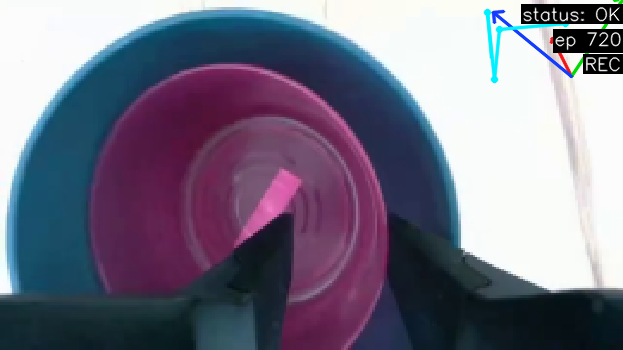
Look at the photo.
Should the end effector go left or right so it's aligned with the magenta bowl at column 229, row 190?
left
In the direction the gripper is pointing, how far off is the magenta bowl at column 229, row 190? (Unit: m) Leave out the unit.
0.052
